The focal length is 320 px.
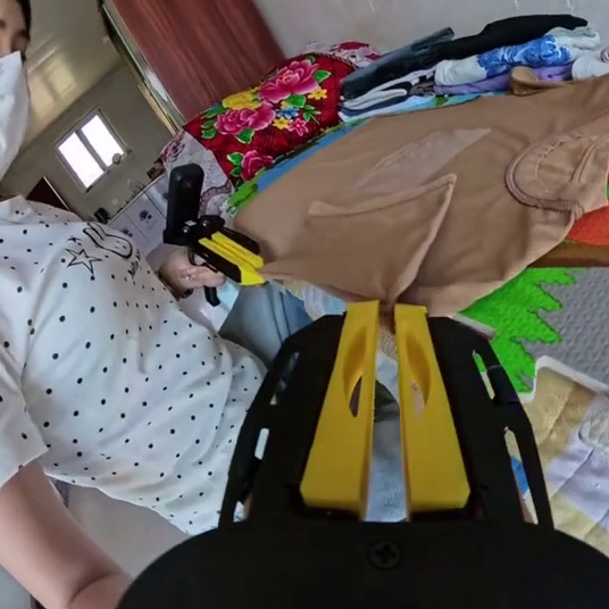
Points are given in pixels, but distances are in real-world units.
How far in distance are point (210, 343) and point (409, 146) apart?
1.603ft

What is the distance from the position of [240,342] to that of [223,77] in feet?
5.304

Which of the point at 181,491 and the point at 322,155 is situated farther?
the point at 322,155

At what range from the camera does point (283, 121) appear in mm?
1092

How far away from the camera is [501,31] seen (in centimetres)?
50.5

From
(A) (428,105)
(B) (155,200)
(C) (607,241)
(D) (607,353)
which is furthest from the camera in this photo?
(B) (155,200)

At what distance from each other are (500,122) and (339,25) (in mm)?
1312

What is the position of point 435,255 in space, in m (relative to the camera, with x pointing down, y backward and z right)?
(-0.044, -0.262, 0.113)

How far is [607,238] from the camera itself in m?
0.159

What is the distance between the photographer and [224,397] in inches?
18.08

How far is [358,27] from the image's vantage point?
3.717ft

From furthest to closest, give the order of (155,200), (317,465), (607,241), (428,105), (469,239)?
(155,200) > (428,105) > (469,239) > (607,241) > (317,465)

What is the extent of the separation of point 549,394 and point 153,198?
15.214 feet

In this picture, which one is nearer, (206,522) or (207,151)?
(206,522)

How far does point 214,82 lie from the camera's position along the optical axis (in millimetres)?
1552

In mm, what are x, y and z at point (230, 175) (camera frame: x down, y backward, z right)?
(-433, -1055, -269)

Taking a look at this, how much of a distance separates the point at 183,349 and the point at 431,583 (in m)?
0.451

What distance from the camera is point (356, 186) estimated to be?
1.654ft

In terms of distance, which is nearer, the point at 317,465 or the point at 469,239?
the point at 317,465

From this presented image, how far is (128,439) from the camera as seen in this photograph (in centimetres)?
34.9

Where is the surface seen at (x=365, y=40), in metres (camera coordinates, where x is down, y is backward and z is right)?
(-1.203, -1.160, 0.200)

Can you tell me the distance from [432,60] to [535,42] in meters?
0.409

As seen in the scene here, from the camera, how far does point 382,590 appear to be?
37 millimetres
